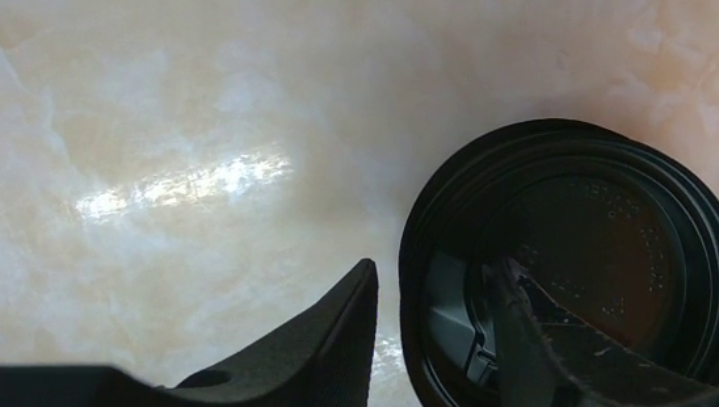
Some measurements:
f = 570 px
How far is the spot at pixel (705, 273) located from the spot at pixel (446, 201)? [m]
Answer:
0.073
Tell me how far into the scene the spot at pixel (446, 201) sits, measured from the camera. [m]
Answer:
0.137
Compute the depth of the spot at pixel (672, 250) in camera coordinates. [m]
Answer:
0.143
So which is further, the spot at pixel (20, 88) or the spot at pixel (529, 391)?
Answer:
spot at pixel (20, 88)
Compared with the spot at pixel (705, 273), is the spot at pixel (339, 34) closer to the camera?
Answer:
no
